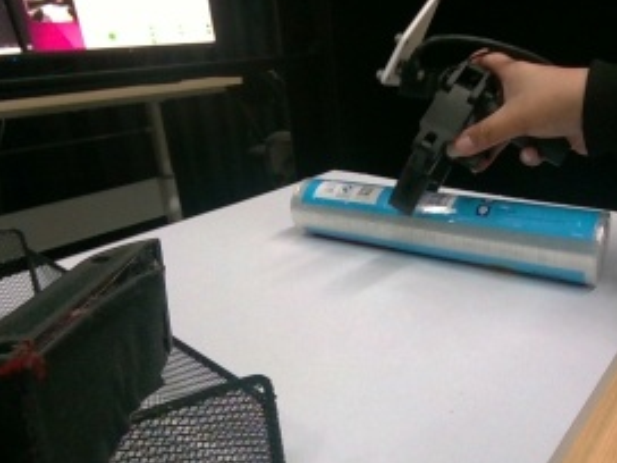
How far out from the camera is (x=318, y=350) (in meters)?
0.337

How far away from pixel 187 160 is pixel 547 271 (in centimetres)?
187.6

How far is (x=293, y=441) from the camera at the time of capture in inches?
10.20

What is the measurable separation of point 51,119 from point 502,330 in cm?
186.3

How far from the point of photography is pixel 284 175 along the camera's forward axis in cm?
209.8

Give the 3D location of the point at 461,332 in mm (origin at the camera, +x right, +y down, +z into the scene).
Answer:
(108, 71, 337)

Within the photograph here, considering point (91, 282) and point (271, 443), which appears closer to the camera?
point (91, 282)

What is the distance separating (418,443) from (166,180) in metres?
1.904

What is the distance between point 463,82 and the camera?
0.384 m

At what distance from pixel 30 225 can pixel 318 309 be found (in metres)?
1.732

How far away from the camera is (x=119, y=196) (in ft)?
6.459

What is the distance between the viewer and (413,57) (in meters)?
0.407

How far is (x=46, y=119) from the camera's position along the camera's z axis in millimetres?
1807

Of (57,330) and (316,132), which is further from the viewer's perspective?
(316,132)

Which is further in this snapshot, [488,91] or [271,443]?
[488,91]

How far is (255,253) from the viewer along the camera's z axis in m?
0.515

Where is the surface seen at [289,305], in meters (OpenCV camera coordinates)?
(-0.015, 0.060, 0.402)

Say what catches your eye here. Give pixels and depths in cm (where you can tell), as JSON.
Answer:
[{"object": "mesh basket", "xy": [214, 425]}, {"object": "tube", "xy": [509, 230], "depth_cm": 39.2}]
